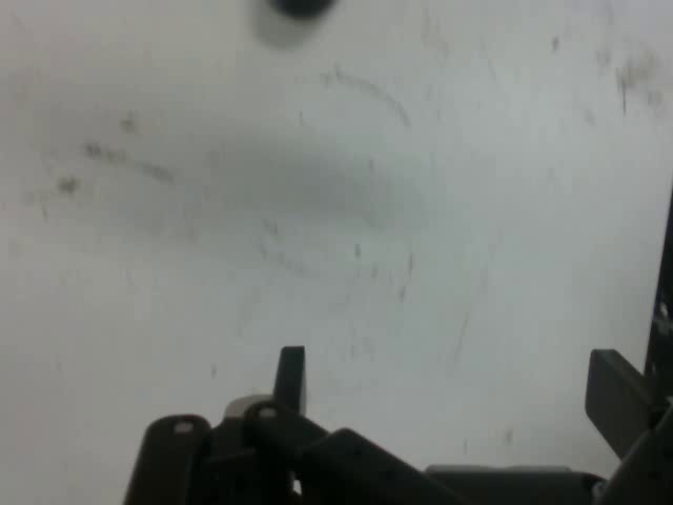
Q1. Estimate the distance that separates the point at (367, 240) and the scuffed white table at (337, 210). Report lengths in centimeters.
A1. 2.3 cm

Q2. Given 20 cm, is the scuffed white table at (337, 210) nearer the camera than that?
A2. no

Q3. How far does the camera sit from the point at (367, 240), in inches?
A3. 13.7 in

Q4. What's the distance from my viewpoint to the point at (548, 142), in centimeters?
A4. 35.9 cm

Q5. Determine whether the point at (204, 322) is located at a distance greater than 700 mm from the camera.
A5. no

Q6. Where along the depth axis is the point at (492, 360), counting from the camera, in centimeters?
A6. 35.1 cm

